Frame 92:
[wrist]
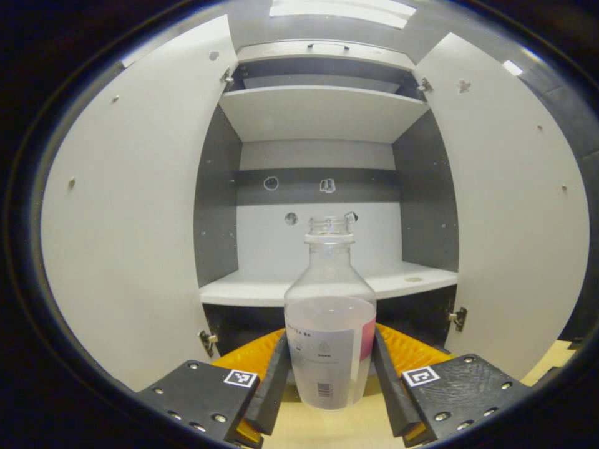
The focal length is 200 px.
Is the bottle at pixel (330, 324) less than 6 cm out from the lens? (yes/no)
no
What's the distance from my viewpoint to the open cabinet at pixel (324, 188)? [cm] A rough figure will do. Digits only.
59
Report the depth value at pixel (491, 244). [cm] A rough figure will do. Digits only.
22
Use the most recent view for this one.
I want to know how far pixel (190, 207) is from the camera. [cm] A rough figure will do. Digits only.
30
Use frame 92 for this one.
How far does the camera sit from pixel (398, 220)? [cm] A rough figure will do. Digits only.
59
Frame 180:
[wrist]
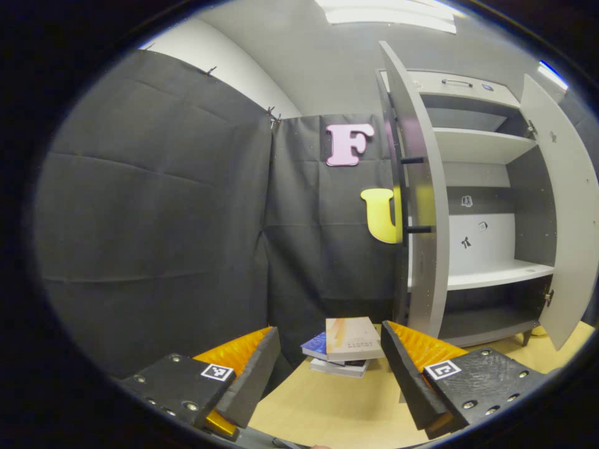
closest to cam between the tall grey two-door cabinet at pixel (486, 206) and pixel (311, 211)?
tall grey two-door cabinet at pixel (486, 206)
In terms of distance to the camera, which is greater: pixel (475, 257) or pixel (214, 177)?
pixel (214, 177)
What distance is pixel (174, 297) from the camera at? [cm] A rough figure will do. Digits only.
58
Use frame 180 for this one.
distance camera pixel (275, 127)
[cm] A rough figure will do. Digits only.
120
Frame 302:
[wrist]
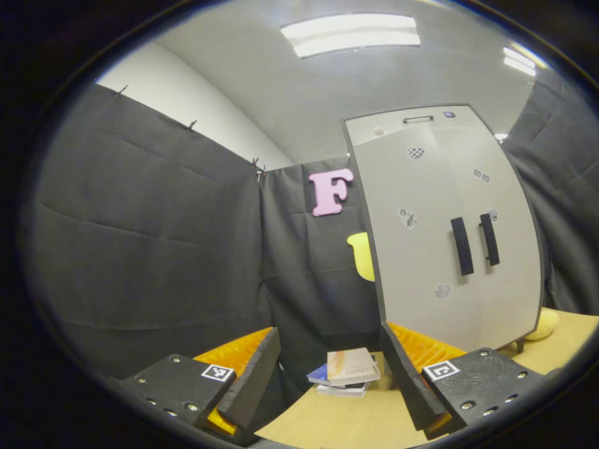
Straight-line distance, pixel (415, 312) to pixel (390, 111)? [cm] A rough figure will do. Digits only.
99
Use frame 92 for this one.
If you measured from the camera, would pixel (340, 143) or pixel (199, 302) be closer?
pixel (199, 302)
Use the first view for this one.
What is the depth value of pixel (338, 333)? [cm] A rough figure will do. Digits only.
9
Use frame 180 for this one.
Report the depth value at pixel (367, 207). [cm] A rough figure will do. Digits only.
90
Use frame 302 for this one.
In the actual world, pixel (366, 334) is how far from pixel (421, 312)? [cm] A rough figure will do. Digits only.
48
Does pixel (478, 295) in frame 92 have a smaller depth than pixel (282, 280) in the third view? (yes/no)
yes
